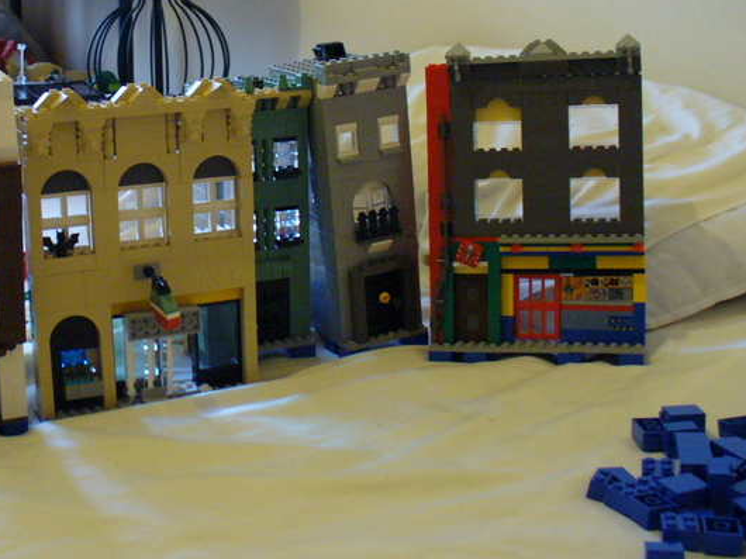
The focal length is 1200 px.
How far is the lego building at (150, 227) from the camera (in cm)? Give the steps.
Endpoints: (137, 84), (137, 402)
Real size ≈ 20.9 cm
Apparent size = 402 - 84 = 318 px
Depth = focal length * real size / apparent size = 1200 * 20.9 / 318 = 78.9 cm
